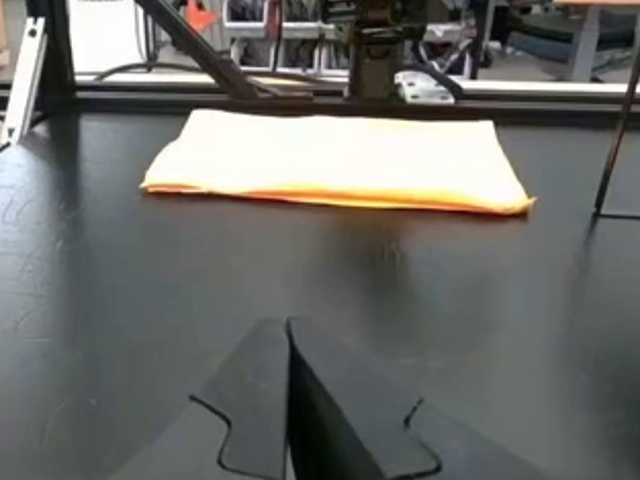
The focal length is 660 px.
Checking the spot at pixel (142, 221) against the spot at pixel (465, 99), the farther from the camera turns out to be the spot at pixel (465, 99).
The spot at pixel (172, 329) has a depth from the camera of 36.4 cm.
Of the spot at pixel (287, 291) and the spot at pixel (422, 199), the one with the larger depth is the spot at pixel (422, 199).
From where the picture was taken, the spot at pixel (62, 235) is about 45.3 cm away.
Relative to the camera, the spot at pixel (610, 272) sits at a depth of 45.1 cm.
